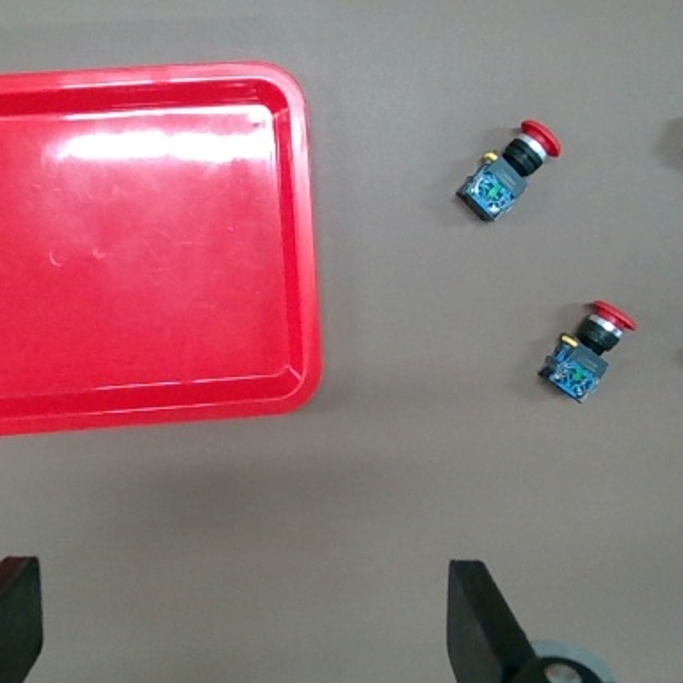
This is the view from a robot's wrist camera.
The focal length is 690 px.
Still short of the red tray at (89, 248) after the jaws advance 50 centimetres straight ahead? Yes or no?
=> no
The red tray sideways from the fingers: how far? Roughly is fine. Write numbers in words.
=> fifteen centimetres to the left
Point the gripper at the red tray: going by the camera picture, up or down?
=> up
